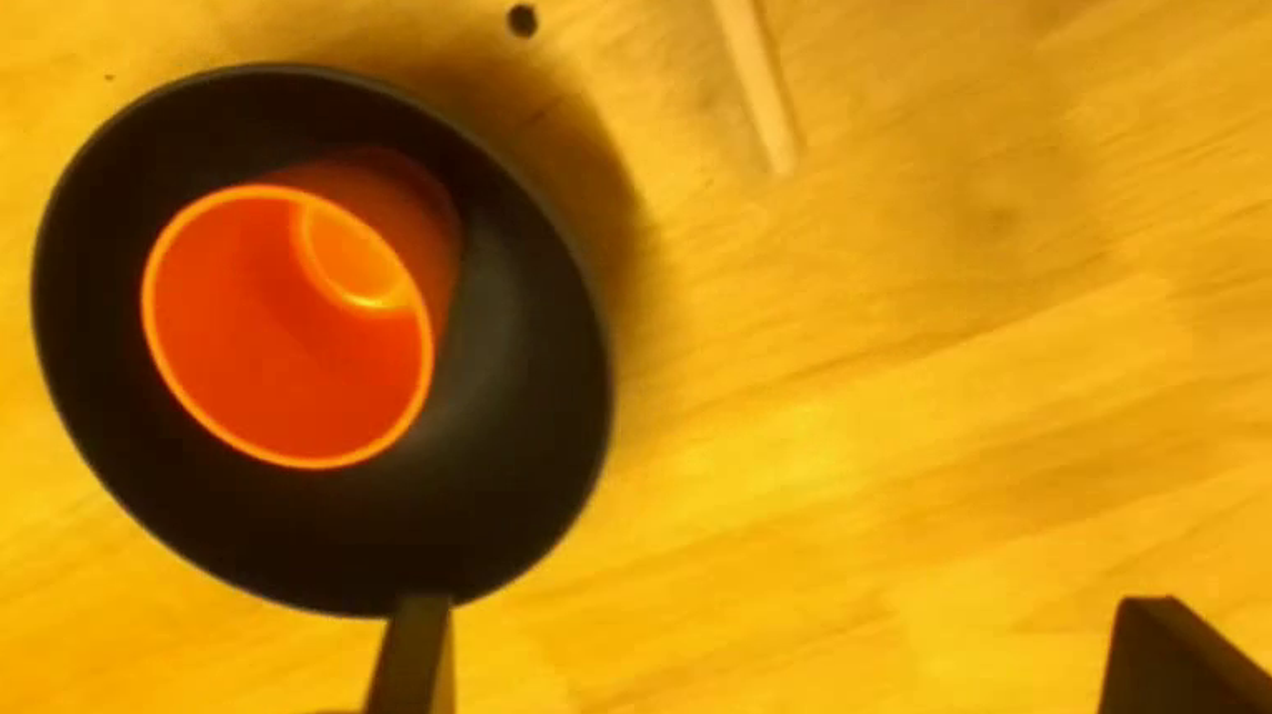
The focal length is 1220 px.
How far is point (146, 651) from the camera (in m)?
0.509
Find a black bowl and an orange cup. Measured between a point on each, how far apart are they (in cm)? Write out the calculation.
Black bowl: at (432, 518), depth ≈ 41.6 cm
Orange cup: at (299, 274), depth ≈ 38.5 cm
Difference in the image plane ≈ 8.7 cm
Depth difference = 41.6 − 38.5 = 3.1 cm
Straight-line distance = √(difference in the image plane² + depth difference²) = √(8.7² + 3.1²) = 9.2 cm
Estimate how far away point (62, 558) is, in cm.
48.9
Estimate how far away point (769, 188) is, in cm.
36.2
